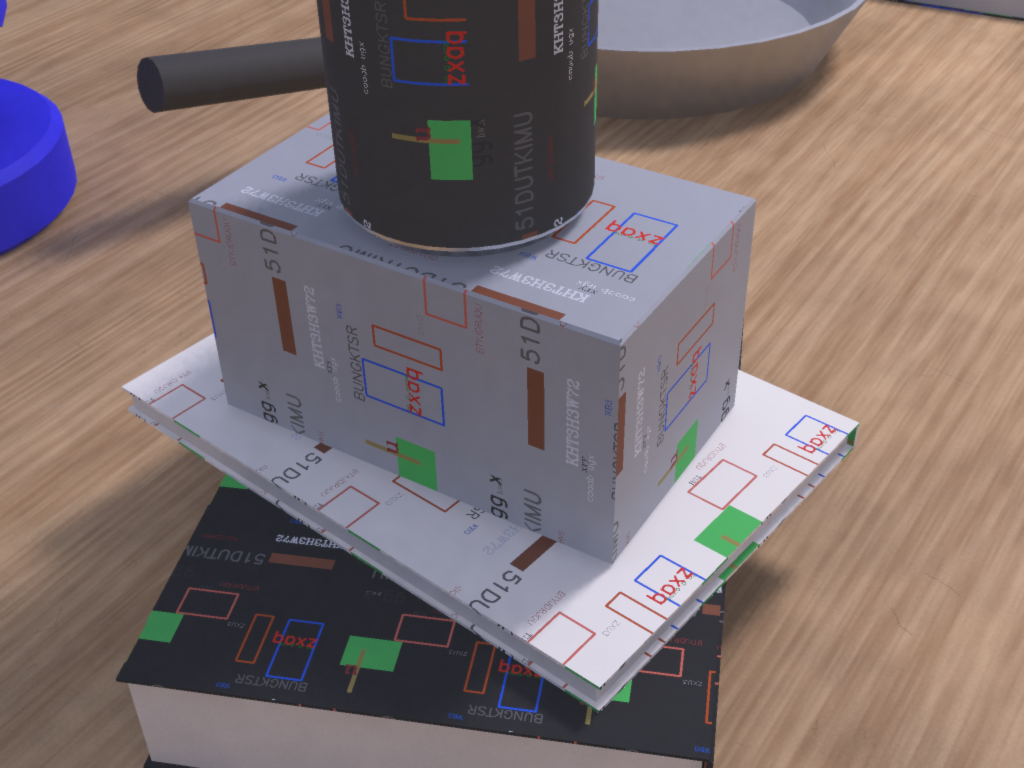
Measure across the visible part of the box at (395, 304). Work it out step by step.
Actual size ≈ 15.4 cm
Opposite edges: (198, 252), (735, 394)
Size in pixels = sqrt((735 - 198)^2 + (394 - 252)^2) = 555 px
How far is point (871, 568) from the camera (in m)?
0.388
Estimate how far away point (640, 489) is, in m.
0.329
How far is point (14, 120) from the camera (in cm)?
56.2
